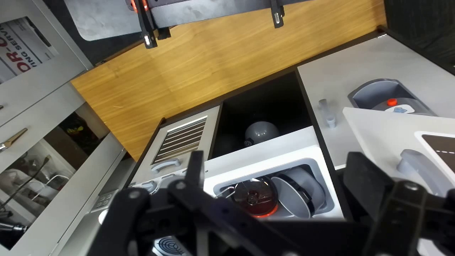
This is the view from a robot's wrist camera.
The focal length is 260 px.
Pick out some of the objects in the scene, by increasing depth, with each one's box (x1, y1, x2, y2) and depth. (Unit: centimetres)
red bottle cap: [387, 98, 397, 106], 50.4 cm
toy kitchen: [125, 30, 455, 221], 61.9 cm

